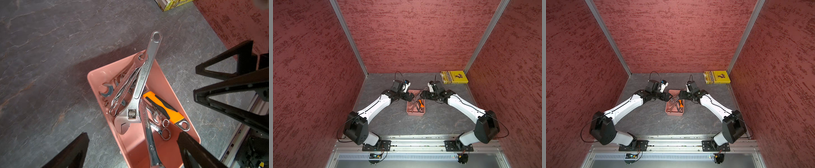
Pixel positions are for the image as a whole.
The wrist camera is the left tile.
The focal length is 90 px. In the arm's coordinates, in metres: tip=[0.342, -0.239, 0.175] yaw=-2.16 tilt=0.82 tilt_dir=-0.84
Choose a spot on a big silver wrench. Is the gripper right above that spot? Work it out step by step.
Big silver wrench: pixel (139, 90)
Spot straight below the gripper: (118, 124)
Error right in the picture ~ 0.045 m
Error up in the picture ~ 0.075 m
Picture right, in the arm's axes = (cos(yaw), sin(yaw)) = (cos(-2.16), sin(-2.16)) = (-0.556, -0.831)
Picture up, in the arm's axes = (-sin(yaw), cos(yaw)) = (0.831, -0.556)
Move = error right * picture right + error up * picture up = 0.045 * (-0.556, -0.831) + 0.075 * (0.831, -0.556) = (0.037, -0.079) m
New position = tip + move = (0.342, -0.239) + (0.037, -0.079) = (0.379, -0.318) m
Distance to move = sqrt(0.037**2 + (-0.079)**2) = 0.087 m
Lined up (within 0.02 m)? 0.087 >= 0.02, so no
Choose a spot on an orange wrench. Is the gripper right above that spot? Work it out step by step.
Orange wrench: pixel (164, 107)
Spot straight below the gripper: (118, 124)
Error right in the picture ~ 0.103 m
Error up in the picture ~ 0.036 m
Picture right, in the arm's axes = (cos(yaw), sin(yaw)) = (cos(-2.16), sin(-2.16)) = (-0.556, -0.831)
Picture up, in the arm's axes = (-sin(yaw), cos(yaw)) = (0.831, -0.556)
Move = error right * picture right + error up * picture up = 0.103 * (-0.556, -0.831) + 0.036 * (0.831, -0.556) = (-0.027, -0.106) m
New position = tip + move = (0.342, -0.239) + (-0.027, -0.106) = (0.315, -0.345) m
Distance to move = sqrt((-0.027)**2 + (-0.106)**2) = 0.109 m
Lined up (within 0.02 m)? 0.109 >= 0.02, so no
